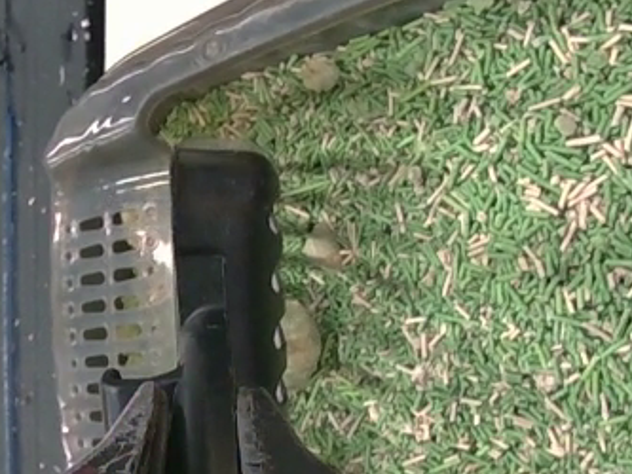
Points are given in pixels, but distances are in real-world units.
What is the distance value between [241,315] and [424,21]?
0.372 feet

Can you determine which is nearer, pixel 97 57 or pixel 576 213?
pixel 576 213

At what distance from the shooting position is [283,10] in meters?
0.201

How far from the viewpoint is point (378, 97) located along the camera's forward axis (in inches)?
9.74

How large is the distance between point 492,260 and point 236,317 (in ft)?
0.292

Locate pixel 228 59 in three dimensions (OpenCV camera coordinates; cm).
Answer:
(-2.5, -5.0, 21.4)

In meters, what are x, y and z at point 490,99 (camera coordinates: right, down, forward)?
(0.049, -0.039, 0.224)

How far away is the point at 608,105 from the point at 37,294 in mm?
302

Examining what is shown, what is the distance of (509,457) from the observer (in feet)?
0.746

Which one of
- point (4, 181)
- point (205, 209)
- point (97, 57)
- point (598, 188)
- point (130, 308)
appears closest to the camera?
point (205, 209)

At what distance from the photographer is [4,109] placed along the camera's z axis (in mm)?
400

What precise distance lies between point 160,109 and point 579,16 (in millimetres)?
123

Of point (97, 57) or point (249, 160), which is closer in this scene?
point (249, 160)

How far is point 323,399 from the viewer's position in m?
0.269

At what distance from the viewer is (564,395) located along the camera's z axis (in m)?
0.219

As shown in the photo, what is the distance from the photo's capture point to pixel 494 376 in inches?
9.06

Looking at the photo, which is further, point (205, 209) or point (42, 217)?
point (42, 217)

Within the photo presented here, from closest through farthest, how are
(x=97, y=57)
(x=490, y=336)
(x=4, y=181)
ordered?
(x=490, y=336)
(x=97, y=57)
(x=4, y=181)

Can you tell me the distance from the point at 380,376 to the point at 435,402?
0.074ft

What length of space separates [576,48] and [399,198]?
0.068 meters

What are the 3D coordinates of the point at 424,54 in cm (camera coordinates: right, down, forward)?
(3.2, -5.5, 23.7)

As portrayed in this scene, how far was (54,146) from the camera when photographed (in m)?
0.257

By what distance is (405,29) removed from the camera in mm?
241
